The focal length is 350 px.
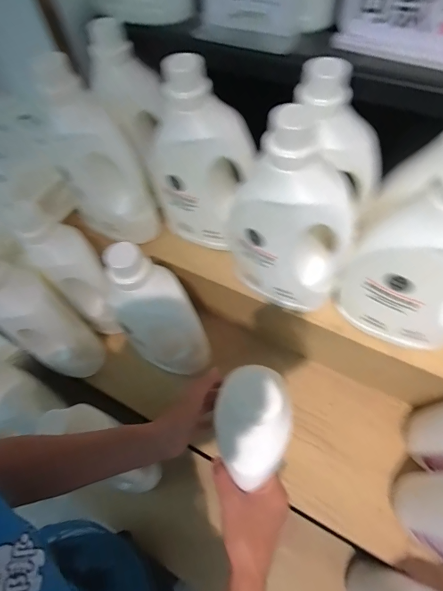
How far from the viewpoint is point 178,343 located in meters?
0.601

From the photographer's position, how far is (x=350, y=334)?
0.589 meters

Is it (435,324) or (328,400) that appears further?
(328,400)

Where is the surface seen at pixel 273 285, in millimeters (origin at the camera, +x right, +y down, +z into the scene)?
(85, -17, 570)

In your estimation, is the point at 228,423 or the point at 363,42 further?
the point at 363,42

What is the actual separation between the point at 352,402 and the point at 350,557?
0.273 metres

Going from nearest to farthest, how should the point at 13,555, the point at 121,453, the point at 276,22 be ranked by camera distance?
the point at 13,555
the point at 121,453
the point at 276,22

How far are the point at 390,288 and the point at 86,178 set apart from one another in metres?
0.507

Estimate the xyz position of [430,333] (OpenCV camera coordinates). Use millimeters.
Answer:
(312, 56, 521)

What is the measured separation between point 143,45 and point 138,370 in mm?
601

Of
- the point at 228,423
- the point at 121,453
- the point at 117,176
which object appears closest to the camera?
the point at 228,423

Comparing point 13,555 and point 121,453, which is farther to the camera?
point 121,453

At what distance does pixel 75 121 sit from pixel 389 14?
0.448 m

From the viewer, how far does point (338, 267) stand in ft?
1.693

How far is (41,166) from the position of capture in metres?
0.569

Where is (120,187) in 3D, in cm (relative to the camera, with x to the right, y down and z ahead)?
(-17.7, -18.9, 61.4)

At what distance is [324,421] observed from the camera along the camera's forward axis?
2.141ft

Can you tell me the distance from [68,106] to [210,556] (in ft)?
2.670

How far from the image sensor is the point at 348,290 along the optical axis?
536mm

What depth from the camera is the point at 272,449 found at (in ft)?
1.335

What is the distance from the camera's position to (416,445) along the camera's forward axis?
605 millimetres

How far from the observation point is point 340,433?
2.106ft

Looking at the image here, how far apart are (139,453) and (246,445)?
0.510 ft
